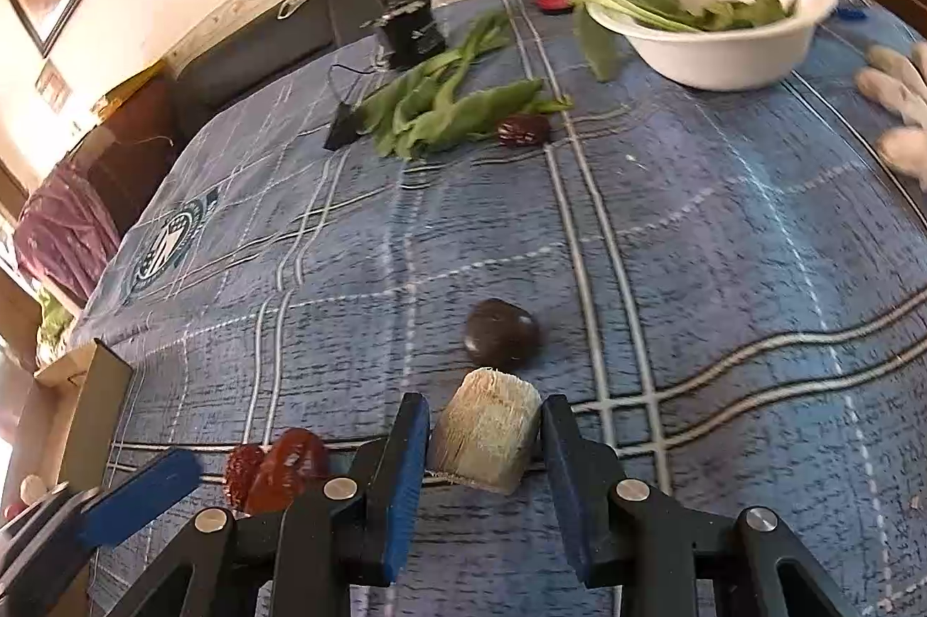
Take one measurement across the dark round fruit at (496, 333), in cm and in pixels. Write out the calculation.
Physical span ≈ 2.6 cm
Opposite edges: (465, 327), (541, 344)
Span in pixels = √((541 - 465)² + (344 - 327)²) = 78 px
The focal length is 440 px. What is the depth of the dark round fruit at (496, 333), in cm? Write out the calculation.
Distance = focal length · physical span / span in pixels = 440 · 2.6 / 78 = 14.7 cm
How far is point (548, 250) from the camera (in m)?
0.17
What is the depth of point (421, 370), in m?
0.16
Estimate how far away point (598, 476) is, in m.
0.08
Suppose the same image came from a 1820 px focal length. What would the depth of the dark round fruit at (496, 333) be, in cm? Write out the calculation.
Distance = focal length · physical span / span in pixels = 1820 · 2.6 / 78 = 60.7 cm
